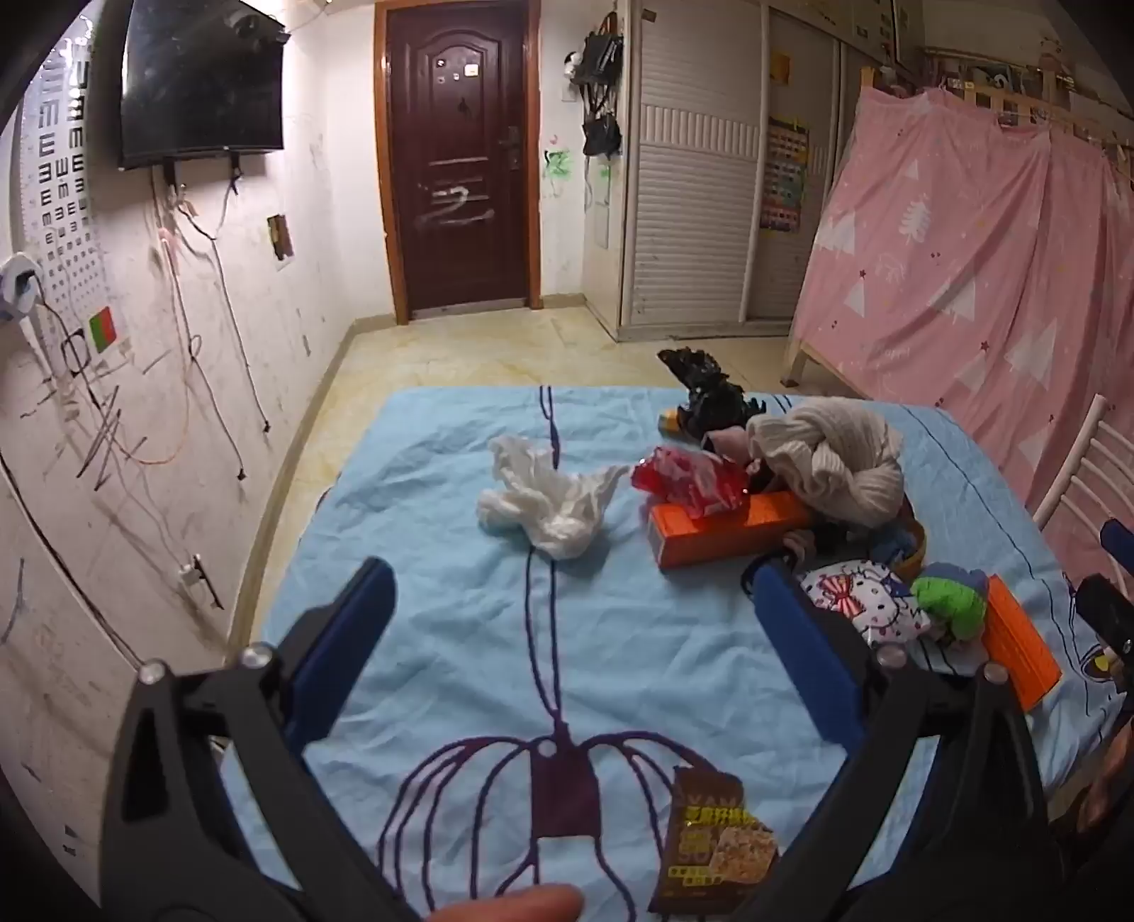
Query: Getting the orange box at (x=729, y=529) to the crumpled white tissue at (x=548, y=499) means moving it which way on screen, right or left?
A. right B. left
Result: B
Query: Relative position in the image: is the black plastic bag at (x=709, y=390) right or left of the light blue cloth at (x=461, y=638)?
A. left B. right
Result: B
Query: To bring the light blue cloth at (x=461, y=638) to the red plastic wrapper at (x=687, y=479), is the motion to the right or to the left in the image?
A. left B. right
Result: B
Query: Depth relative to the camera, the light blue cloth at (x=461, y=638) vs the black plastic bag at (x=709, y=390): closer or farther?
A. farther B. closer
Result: B
